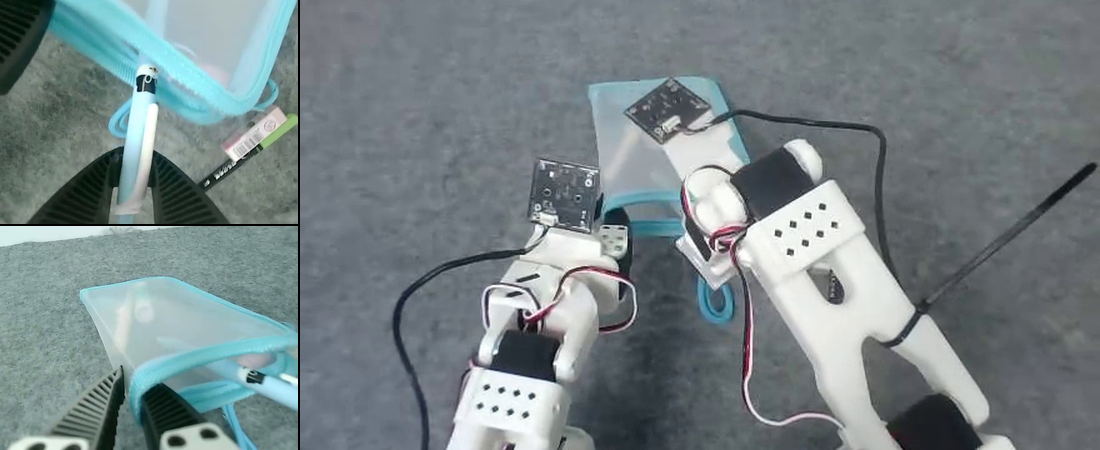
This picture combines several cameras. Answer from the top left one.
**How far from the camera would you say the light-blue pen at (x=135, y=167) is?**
124 mm

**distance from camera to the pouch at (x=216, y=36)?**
208 mm

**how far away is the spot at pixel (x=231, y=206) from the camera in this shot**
243 mm

